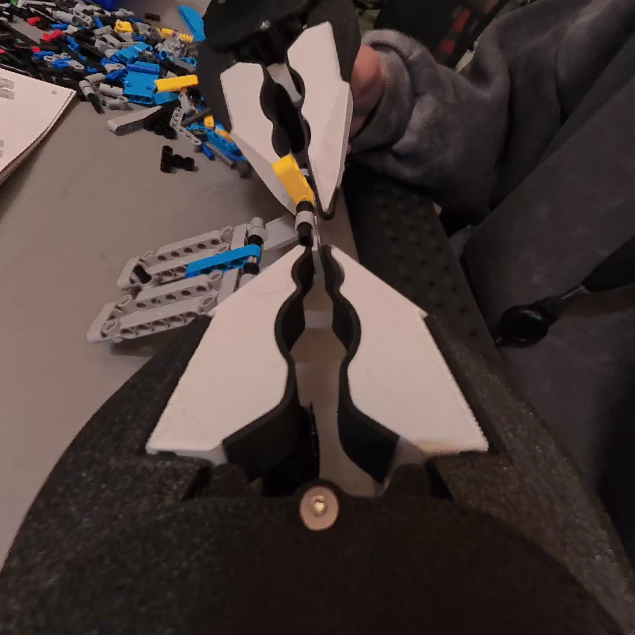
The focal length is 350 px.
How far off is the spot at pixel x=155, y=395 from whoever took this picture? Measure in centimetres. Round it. Around 8 centimetres.
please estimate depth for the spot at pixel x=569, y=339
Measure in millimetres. Its depth is about 256 millimetres.
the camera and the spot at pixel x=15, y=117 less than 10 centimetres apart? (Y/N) N.
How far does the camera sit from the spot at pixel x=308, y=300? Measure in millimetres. Roughly 248 millimetres.
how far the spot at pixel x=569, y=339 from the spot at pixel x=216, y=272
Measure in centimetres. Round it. I'd say 25 centimetres.
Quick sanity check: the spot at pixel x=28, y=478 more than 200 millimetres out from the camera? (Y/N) N.
